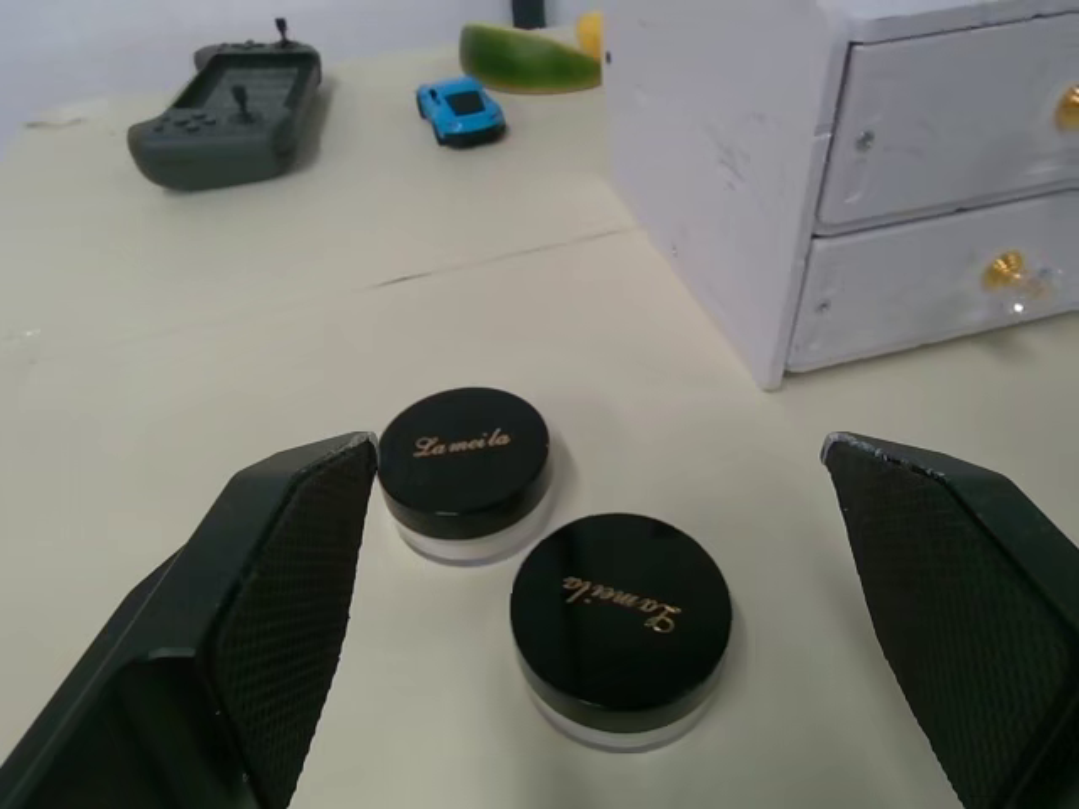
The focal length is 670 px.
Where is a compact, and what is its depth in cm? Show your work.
Location: (619, 602)
Opposite edges: (621, 514), (621, 750)
Apparent span = 750 - 514 = 236 px
Physical span ≈ 5.6 cm
Depth = focal length × physical span / apparent span = 670 × 5.6 / 236 = 15.9 cm
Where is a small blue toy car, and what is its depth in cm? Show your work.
Location: (459, 108)
Opposite edges: (425, 119), (498, 104)
Apparent span = √((498 - 425)² + (119 - 104)²) = 75 px
Physical span ≈ 4.9 cm
Depth = focal length × physical span / apparent span = 670 × 4.9 / 75 = 43.8 cm
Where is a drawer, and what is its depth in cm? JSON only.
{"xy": [950, 125], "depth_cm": 18.2}
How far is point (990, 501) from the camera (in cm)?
7.0
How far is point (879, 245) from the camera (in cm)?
20.6
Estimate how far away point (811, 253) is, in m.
0.206
